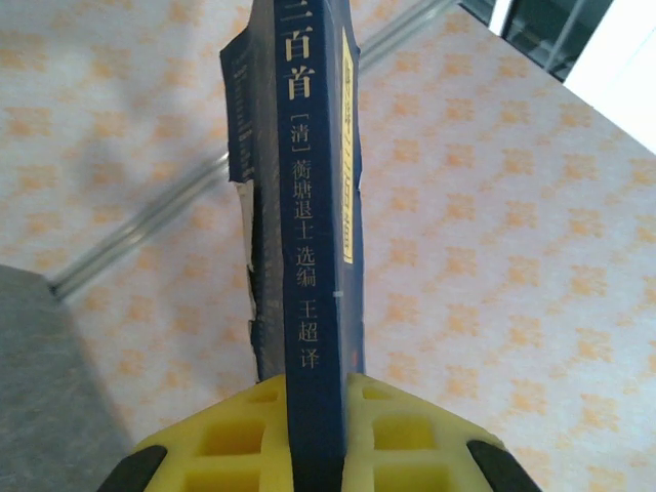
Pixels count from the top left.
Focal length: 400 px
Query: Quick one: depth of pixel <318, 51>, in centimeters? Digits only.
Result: 6.7
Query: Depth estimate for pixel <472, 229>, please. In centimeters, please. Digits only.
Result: 64.9
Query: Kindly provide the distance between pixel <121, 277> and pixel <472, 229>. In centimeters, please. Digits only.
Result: 63.7
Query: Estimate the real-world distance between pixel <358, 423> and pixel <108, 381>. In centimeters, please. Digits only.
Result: 77.6
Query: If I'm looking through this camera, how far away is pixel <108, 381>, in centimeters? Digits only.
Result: 70.9
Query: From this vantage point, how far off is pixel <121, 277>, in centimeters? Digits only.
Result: 75.9
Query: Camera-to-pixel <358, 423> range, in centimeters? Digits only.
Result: 6.9
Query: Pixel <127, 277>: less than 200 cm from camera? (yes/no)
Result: yes
